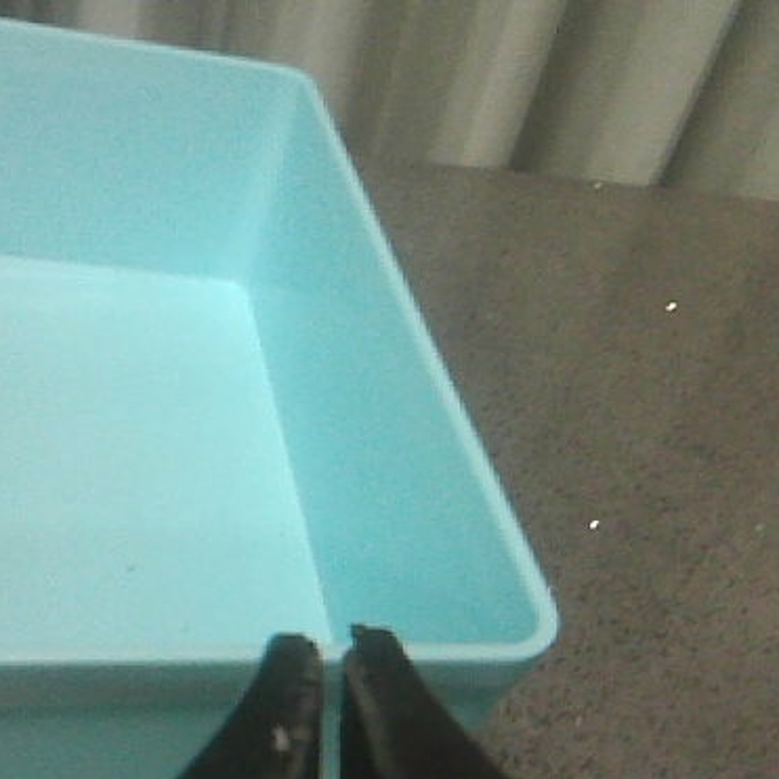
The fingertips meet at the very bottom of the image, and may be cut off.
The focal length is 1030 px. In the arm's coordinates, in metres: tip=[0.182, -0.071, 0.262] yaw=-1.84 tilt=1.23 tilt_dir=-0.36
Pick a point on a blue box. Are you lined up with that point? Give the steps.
Blue box: pixel (391, 420)
Where the gripper would land, going straight down: below the image
Error right in the image ≈ 0.043 m
Error up in the image ≈ 0.177 m
Image right, in the arm's axes = (cos(yaw), sin(yaw)) = (cos(-1.84), sin(-1.84)) = (-0.266, -0.964)
Image up, in the arm's axes = (-sin(yaw), cos(yaw)) = (0.964, -0.266)
Move = error right * image right + error up * image up = 0.043 * (-0.266, -0.964) + 0.177 * (0.964, -0.266) = (0.159, -0.089) m
New position = tip + move = (0.182, -0.071) + (0.159, -0.089) = (0.341, -0.160) m
Length of the move = sqrt(0.159^2 + (-0.089)^2) = 0.182 m
Lined up (within 0.02 m)? 0.182 >= 0.02, so no
